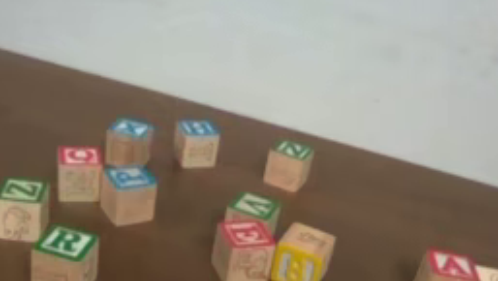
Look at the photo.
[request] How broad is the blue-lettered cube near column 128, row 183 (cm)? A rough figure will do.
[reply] That'd be about 4cm.
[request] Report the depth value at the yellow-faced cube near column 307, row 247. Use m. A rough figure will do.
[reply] Close to 0.40m.
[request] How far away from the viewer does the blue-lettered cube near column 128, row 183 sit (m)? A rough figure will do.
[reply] Estimated at 0.44m.
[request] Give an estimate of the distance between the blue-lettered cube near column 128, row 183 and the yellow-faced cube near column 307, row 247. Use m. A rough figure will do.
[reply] roughly 0.13m
